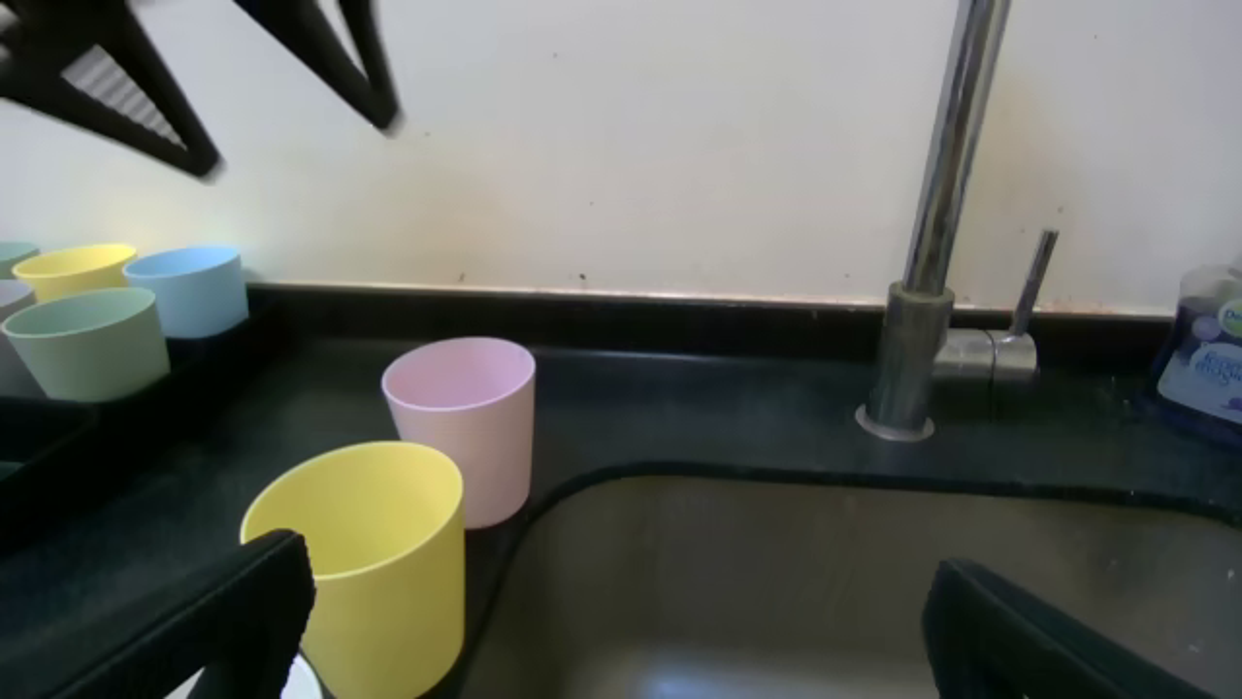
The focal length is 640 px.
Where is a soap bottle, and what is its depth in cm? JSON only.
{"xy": [1196, 377], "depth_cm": 39.1}
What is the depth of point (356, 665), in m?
0.223
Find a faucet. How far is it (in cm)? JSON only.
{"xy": [928, 352], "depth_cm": 37.1}
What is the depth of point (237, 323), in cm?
48.4
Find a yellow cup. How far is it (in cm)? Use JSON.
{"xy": [369, 498], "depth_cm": 26.4}
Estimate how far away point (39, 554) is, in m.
0.327
